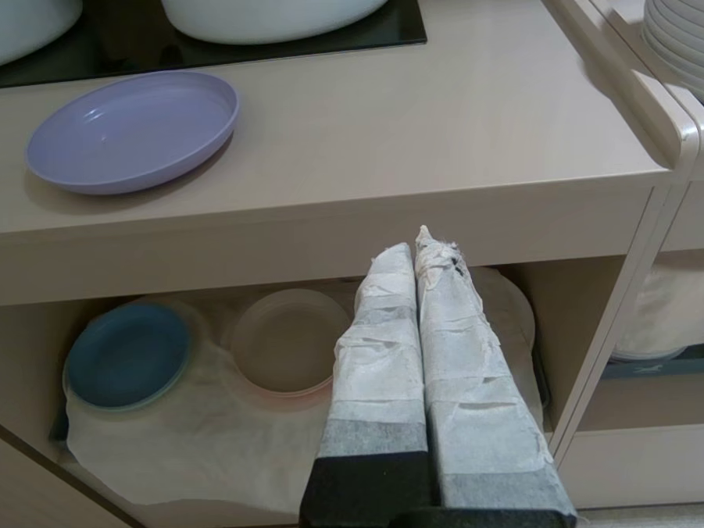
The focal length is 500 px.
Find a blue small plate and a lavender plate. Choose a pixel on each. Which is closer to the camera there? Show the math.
Blue small plate: pixel (129, 354), depth ≈ 83.1 cm
Lavender plate: pixel (139, 131), depth ≈ 48.6 cm
Compare the depths: 48.6 < 83.1
Answer: lavender plate
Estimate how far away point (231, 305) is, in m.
0.88
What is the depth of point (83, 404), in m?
0.76
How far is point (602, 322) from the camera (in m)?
0.55
